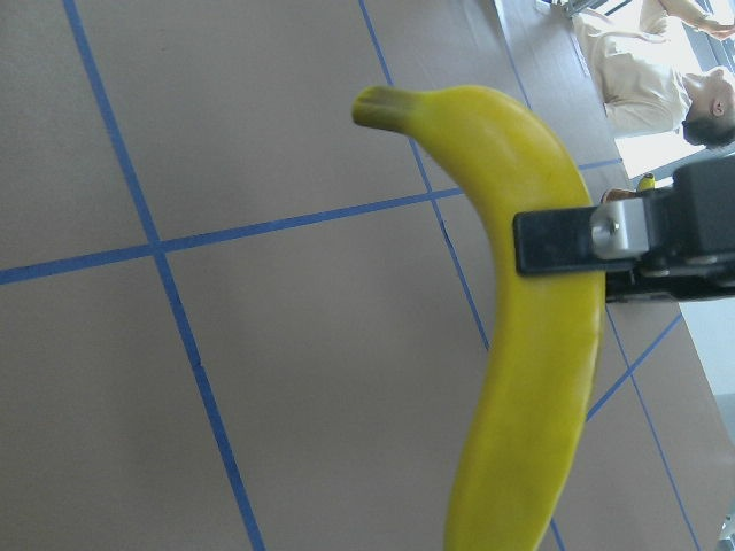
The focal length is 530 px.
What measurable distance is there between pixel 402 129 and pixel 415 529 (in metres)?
0.46

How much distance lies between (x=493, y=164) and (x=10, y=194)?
355mm

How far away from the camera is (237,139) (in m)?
0.53

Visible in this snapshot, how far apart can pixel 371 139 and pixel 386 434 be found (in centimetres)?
35.5

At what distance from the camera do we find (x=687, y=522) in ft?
3.23

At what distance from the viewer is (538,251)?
0.18 metres

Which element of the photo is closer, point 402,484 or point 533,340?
point 533,340

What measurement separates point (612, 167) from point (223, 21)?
97.6 centimetres

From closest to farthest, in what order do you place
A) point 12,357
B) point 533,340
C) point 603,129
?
point 533,340 < point 12,357 < point 603,129

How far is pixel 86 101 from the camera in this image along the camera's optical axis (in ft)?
1.43

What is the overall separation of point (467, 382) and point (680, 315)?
0.85 m

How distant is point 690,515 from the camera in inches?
39.47

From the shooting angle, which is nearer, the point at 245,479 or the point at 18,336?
the point at 18,336

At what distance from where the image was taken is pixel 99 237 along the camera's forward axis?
1.357 feet

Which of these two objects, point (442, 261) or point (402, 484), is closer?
point (402, 484)

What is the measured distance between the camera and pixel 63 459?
0.36 metres

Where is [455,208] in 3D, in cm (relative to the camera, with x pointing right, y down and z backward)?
(12.4, -9.8, -75.0)

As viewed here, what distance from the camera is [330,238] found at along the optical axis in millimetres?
576

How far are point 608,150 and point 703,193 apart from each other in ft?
3.89

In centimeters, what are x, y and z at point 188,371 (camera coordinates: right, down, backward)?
(-14.5, 7.6, -43.3)

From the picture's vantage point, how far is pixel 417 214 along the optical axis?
69.0 centimetres

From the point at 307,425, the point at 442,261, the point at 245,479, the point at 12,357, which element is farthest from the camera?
the point at 442,261

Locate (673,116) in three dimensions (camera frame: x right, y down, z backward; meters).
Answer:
(1.068, -0.563, -1.855)
